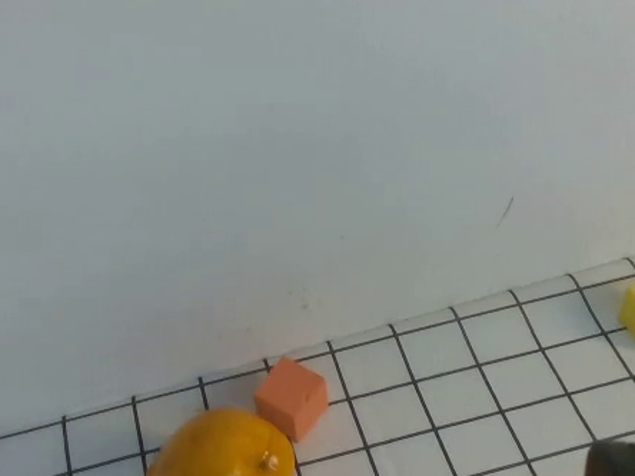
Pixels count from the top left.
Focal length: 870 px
Which is nearer to us in this shot, the spot at pixel (426, 106) or the spot at pixel (298, 435)? Answer in JSON.
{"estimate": "spot at pixel (426, 106)"}
Tell me if the spot at pixel (559, 93) is beyond 400 millimetres from the camera. Answer in JSON.
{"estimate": true}
What's the camera depth reading for the spot at pixel (419, 265) in millimetres? No need to be exact. Answer in JSON.
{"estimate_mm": 598}
What's the range from the camera to the spot at pixel (115, 440) in millimetres? No need to be exact. Answer in JSON.
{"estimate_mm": 598}
As seen in the photo, which lies farther from the camera: the spot at pixel (179, 13) or the spot at pixel (349, 399)? Answer in JSON.
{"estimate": "spot at pixel (349, 399)"}
How much is the distance from the spot at pixel (349, 399) to the spot at pixel (115, 440) in millimetres? No need to be exact. Answer in JSON.
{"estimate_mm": 166}
